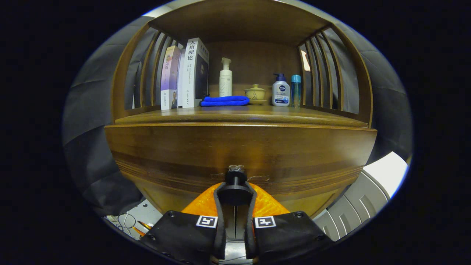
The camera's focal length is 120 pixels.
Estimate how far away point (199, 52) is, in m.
0.271
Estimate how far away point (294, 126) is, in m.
0.142
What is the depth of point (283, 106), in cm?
39.8
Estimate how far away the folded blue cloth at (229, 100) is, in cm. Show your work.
Actual size ≈ 13.8 cm
Edges: (201, 101), (249, 100)
Apparent size = √((249 − 201)² + (101 − 100)²) = 48 px
Distance from the camera = focal length × actual size ÷ apparent size = 120 × 13.8 ÷ 48 = 34.5 cm
